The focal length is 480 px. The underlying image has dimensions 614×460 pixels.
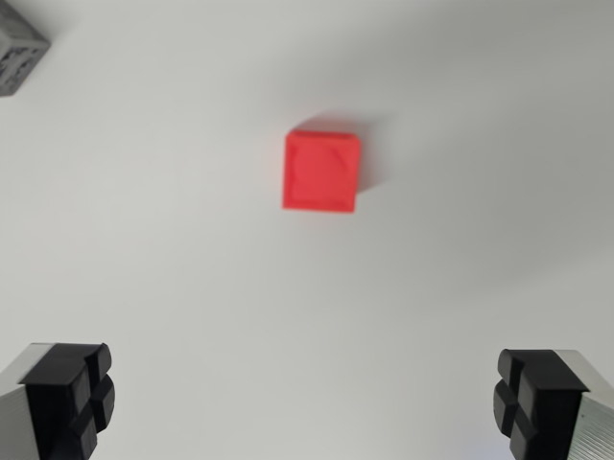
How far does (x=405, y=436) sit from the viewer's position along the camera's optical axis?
1.552 ft

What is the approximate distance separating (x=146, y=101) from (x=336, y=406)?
0.321 metres

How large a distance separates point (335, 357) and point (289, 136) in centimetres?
21.5

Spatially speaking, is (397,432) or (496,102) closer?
(496,102)

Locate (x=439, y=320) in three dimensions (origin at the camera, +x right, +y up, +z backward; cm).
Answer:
(11.3, -8.0, -43.7)

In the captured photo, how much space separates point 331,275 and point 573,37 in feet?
0.864

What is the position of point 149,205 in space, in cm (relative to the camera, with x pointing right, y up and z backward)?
(-13.9, 2.2, -40.9)

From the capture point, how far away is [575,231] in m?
0.411

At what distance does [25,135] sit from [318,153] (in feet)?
0.792

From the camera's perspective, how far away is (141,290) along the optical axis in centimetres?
43.2

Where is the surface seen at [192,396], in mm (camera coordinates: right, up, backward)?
(-116, -157, -463)

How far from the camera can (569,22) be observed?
363 millimetres

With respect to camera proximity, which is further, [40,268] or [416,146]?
[40,268]

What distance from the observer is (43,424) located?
0.088 meters

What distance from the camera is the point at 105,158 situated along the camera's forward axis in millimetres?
398

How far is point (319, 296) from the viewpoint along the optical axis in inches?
16.99

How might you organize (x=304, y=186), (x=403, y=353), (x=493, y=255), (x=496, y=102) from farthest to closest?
(x=403, y=353) → (x=493, y=255) → (x=496, y=102) → (x=304, y=186)

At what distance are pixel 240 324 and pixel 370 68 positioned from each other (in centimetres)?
24.6

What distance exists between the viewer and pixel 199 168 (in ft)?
1.311

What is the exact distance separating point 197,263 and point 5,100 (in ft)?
0.647

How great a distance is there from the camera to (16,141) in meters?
0.395

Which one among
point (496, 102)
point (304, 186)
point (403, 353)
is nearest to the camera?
point (304, 186)

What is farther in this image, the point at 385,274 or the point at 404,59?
the point at 385,274
